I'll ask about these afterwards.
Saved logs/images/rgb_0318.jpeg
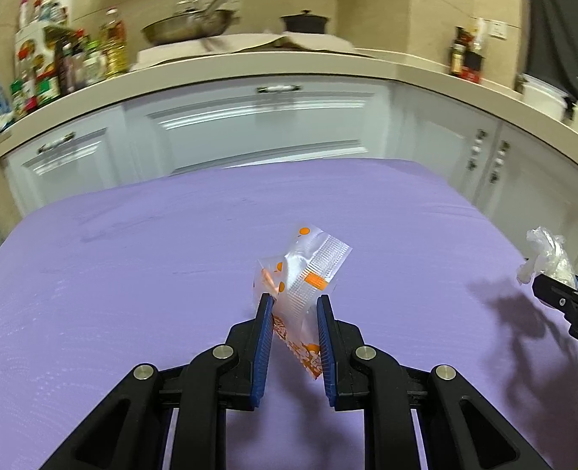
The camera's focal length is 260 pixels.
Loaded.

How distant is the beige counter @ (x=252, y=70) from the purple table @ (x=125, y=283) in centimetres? 56.4 cm
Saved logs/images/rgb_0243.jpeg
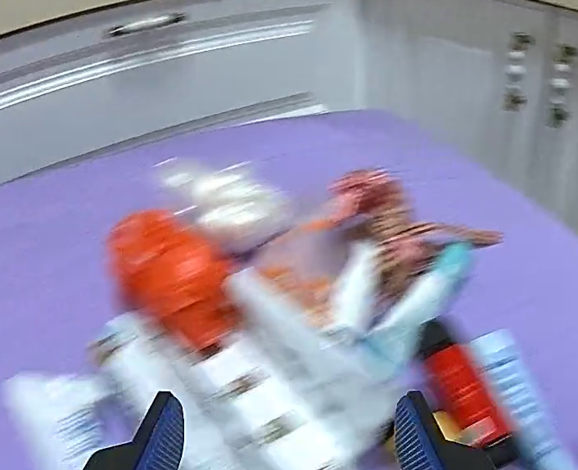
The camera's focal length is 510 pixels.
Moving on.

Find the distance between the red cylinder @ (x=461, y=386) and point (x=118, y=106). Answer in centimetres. 69.3 cm
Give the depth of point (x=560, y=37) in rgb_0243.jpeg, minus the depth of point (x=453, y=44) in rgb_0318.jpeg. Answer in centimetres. -9.9 cm
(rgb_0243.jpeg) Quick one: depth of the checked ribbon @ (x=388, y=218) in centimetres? 27.2 cm
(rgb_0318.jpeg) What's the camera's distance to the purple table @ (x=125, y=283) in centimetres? 20.8 cm
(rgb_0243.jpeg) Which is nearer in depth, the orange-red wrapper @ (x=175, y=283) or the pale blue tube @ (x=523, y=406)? The pale blue tube
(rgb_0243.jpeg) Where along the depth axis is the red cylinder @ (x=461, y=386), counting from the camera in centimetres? 18.3 cm
